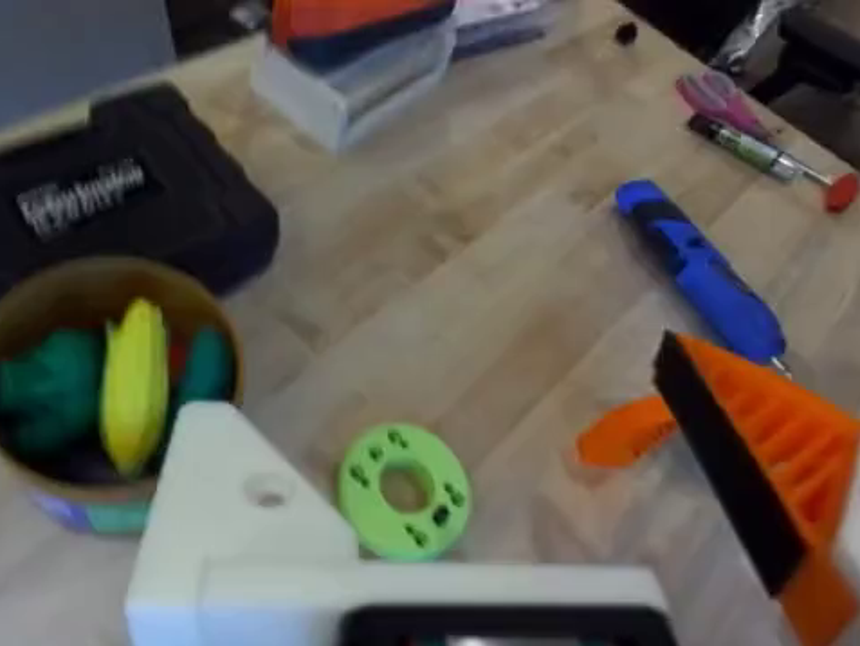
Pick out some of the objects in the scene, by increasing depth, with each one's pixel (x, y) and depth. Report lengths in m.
- yellow toy corn: [134, 405], 0.347 m
- green toy vegetable: [208, 370], 0.364 m
- green plastic ring: [426, 535], 0.415 m
- orange plastic piece: [628, 432], 0.448 m
- blue electric screwdriver: [745, 325], 0.551 m
- green marker: [750, 150], 0.737 m
- pink scissors: [709, 92], 0.786 m

